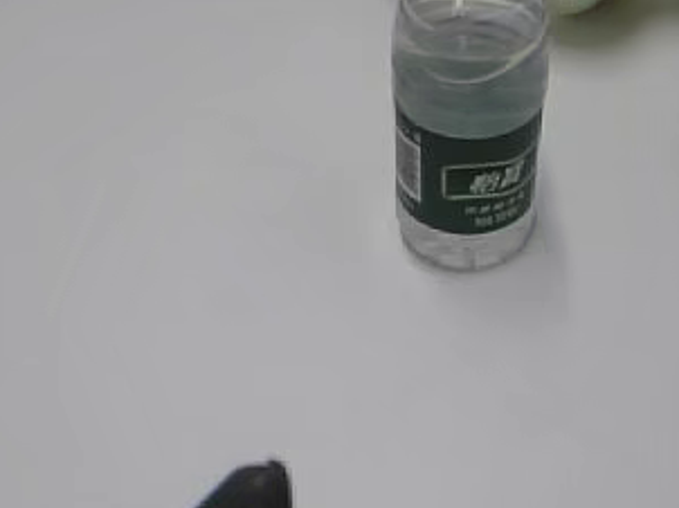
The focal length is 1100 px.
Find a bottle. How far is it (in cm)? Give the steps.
Pixel: (466, 61)
Opposite edges: (392, 52), (545, 52)
Apparent size = 545 − 392 = 153 px
Real size ≈ 5.5 cm
Distance = focal length × real size ÷ apparent size = 1100 × 5.5 ÷ 153 = 39.5 cm
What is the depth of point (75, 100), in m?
0.526
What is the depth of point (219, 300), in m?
0.448
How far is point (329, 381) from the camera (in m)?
0.423
